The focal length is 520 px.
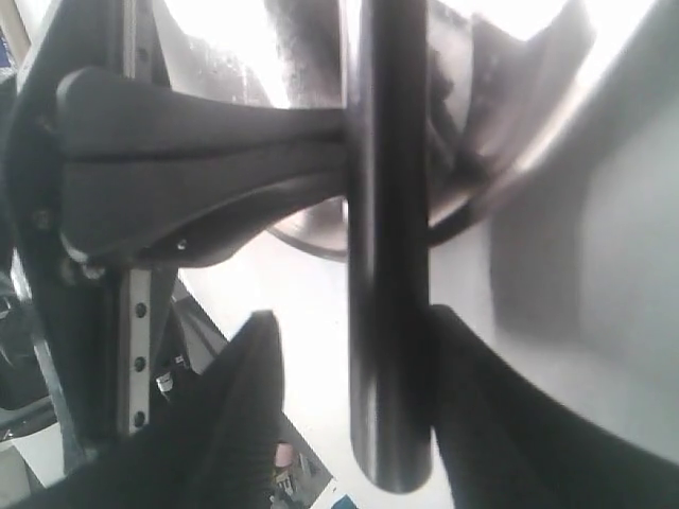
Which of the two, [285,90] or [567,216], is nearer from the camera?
[567,216]

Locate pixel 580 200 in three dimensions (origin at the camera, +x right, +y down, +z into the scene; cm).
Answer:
(4.7, -0.6, 10.2)

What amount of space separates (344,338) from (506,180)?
0.122 meters

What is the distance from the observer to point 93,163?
0.119 m

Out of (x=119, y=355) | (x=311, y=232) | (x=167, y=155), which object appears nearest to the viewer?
(x=167, y=155)

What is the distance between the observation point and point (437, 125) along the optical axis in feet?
0.410

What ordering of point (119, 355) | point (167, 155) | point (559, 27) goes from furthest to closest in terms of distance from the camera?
point (119, 355) → point (167, 155) → point (559, 27)

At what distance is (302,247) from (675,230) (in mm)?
146

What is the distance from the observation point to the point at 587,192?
0.101 meters

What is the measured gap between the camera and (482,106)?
0.113 meters

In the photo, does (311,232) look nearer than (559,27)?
No

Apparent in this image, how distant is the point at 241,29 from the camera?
0.188 meters

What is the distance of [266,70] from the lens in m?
0.183

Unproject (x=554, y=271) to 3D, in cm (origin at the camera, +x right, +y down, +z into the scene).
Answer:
(4.7, 0.9, 11.4)

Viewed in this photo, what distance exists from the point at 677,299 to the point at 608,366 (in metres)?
0.025

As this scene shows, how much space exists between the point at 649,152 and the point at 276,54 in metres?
0.121

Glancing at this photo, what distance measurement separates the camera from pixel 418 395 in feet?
0.368

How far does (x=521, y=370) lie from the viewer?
135mm

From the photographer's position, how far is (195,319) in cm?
47.5

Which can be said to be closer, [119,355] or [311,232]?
[119,355]

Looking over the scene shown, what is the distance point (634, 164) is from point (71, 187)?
0.378 ft

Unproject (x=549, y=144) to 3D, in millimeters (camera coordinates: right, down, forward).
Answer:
(41, -17, 103)
